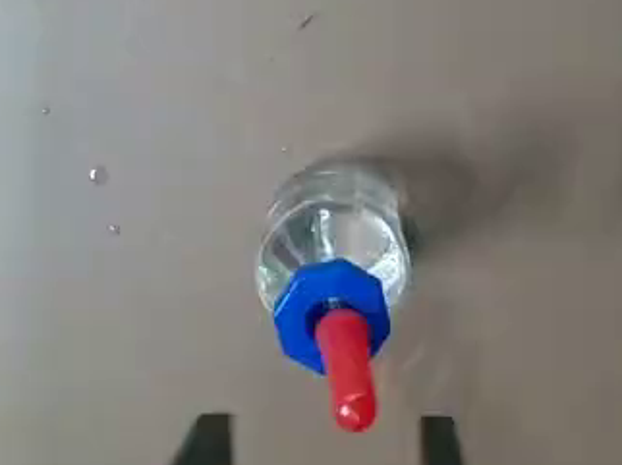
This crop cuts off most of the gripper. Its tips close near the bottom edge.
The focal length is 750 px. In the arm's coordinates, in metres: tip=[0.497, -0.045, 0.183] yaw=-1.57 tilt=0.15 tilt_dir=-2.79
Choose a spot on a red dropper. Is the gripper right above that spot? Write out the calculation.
Red dropper: at (342, 330)
Where the gripper would land: (329, 314)
Error right in the picture ≈ 0.003 m
Error up in the picture ≈ -0.004 m
Picture right, in the arm's axes = (cos(yaw), sin(yaw)) = (cos(-1.57), sin(-1.57)) = (0.001, -1.000)
Picture up, in the arm's axes = (-sin(yaw), cos(yaw)) = (1.000, 0.001)
Move = error right × picture right + error up × picture up = 0.003 × (0.001, -1.000) + (-0.004) × (1.000, 0.001) = (-0.004, -0.003) m
Target = tip + move = (0.497, -0.045) + (-0.004, -0.003) = (0.493, -0.048) m
Distance to move = √((-0.004)² + (-0.003)²) = 0.005 m
Lined up (within 0.02 m)? 0.005 < 0.02, so yes
